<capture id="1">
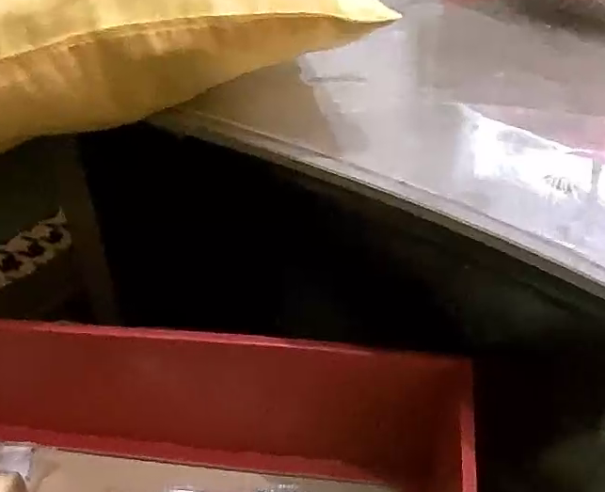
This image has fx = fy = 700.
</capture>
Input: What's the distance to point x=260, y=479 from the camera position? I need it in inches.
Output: 11.5 inches
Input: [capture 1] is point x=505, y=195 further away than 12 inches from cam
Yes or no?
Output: No
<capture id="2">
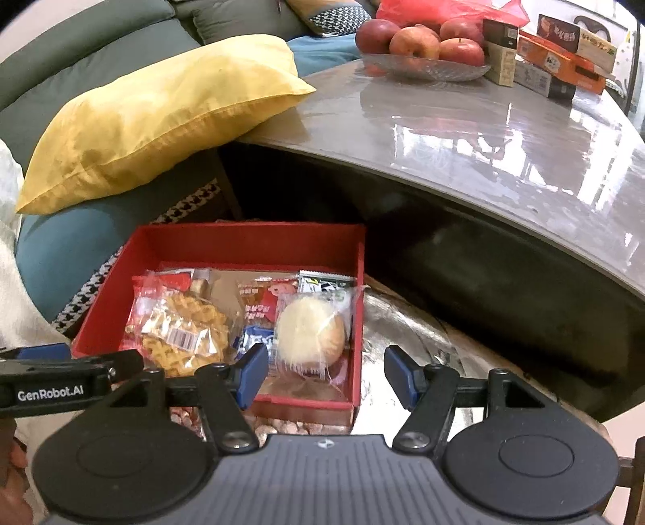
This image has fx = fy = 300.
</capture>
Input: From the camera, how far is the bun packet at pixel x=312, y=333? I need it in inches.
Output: 8.9 inches
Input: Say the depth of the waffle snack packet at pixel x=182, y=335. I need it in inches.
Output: 9.9 inches
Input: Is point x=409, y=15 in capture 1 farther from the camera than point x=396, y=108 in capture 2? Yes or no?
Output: Yes
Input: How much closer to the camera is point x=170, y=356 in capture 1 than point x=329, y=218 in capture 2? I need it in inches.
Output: 2.1 inches
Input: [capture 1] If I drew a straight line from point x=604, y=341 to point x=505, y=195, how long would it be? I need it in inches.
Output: 2.2 inches
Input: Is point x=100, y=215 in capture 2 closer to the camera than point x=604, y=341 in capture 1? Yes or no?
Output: No
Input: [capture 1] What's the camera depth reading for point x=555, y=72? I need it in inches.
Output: 13.1 inches
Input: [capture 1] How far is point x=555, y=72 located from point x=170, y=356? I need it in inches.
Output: 9.2 inches
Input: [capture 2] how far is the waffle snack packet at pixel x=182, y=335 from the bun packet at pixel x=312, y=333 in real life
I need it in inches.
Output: 5.0 inches
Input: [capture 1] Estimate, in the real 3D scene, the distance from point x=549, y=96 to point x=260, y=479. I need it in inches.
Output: 8.6 inches
